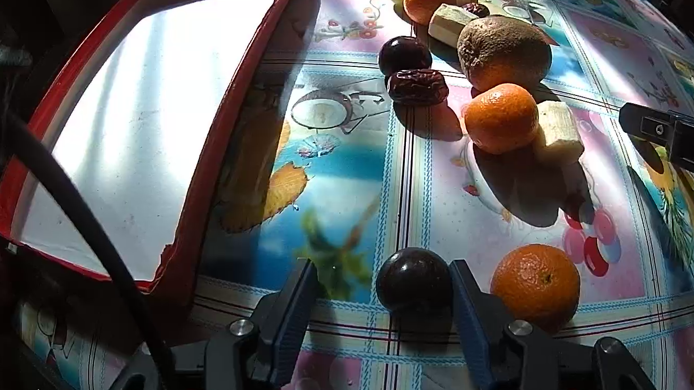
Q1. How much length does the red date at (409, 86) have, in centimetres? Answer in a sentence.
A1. My estimate is 3.1 cm.

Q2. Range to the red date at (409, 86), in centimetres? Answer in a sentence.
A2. That's 15.8 cm.

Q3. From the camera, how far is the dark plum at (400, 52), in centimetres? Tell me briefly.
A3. Maybe 16.6 cm.

